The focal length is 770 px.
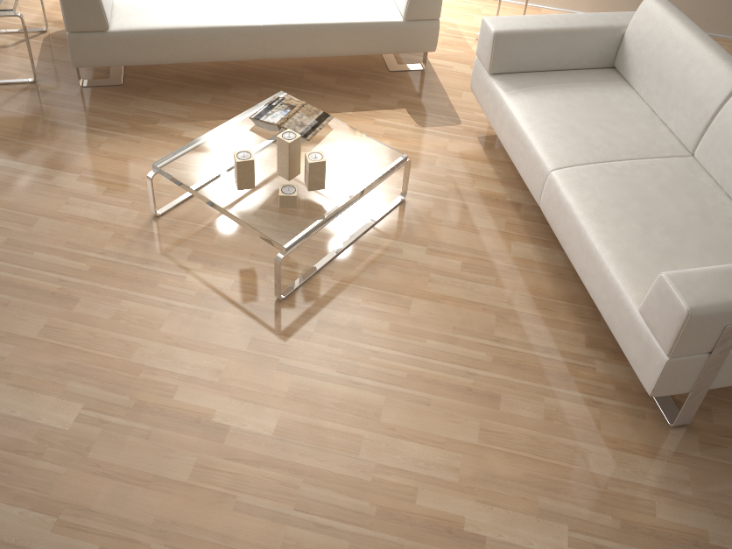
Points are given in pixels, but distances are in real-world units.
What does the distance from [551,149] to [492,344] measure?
800mm

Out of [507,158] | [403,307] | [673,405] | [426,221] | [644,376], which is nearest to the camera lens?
[644,376]

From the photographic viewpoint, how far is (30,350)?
8.54 ft

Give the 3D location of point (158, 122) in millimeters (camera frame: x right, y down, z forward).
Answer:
(-976, -712, 3540)

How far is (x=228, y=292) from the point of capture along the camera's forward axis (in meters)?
2.84

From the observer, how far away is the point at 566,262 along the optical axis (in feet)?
10.1

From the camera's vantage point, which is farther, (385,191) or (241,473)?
(385,191)

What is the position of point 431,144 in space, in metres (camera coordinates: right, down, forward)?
(0.31, -0.61, 3.56)

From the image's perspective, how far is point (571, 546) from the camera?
2276 mm

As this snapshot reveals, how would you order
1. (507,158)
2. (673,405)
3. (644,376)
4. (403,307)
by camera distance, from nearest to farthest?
1. (644,376)
2. (673,405)
3. (403,307)
4. (507,158)

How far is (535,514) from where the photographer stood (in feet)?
7.65

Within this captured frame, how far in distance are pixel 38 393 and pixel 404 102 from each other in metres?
2.17

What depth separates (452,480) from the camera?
2.39 m

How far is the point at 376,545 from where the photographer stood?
2.24 m

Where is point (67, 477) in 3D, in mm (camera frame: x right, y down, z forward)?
(-854, 574, 2312)

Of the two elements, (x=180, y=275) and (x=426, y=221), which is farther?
(x=426, y=221)

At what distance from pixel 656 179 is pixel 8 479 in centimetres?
236

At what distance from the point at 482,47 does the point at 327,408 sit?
1773 millimetres

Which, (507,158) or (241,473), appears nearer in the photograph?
(241,473)

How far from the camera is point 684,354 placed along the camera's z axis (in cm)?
227

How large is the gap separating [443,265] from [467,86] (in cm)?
136

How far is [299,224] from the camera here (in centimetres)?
275

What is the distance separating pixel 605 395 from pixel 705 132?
1097 mm
